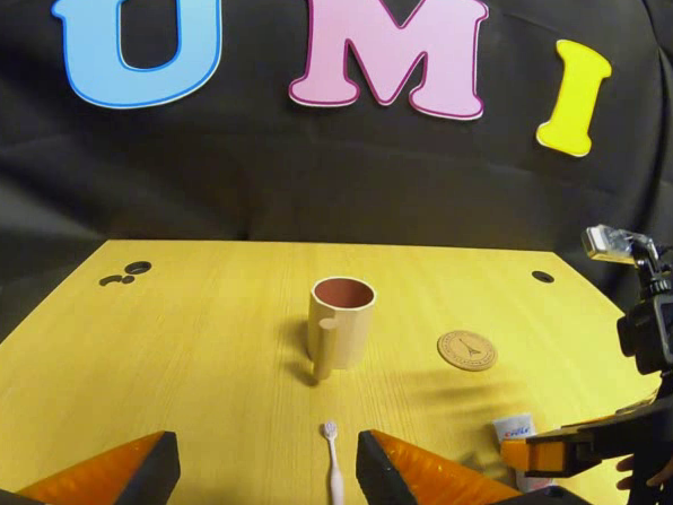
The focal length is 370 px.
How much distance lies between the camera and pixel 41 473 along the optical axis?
0.186m

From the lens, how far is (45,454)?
20.9 centimetres

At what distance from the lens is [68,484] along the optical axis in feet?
0.220

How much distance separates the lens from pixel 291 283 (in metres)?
0.590

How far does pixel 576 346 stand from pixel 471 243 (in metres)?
0.359

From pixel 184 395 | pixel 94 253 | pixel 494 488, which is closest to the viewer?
pixel 494 488

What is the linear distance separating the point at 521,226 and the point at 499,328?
0.361m

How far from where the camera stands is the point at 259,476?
0.843 feet

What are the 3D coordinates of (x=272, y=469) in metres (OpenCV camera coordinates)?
(-0.049, 0.220, 0.267)

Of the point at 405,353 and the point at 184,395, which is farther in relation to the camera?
the point at 405,353

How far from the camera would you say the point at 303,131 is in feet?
1.978

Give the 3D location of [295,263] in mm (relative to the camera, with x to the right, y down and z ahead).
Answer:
(-75, 23, 655)

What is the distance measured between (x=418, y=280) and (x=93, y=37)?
0.752 meters

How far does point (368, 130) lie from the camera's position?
0.617m

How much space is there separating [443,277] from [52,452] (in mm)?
669

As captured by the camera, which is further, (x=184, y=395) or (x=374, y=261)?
(x=374, y=261)

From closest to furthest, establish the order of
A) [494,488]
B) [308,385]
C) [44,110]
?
[494,488] → [308,385] → [44,110]

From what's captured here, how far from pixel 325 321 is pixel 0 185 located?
690 mm

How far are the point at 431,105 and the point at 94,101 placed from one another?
593mm

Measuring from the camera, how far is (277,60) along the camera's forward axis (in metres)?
0.516

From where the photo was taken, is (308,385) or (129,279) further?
(129,279)

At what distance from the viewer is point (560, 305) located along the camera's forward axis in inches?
24.11

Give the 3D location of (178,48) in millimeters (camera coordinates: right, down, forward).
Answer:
(-232, -387, 460)
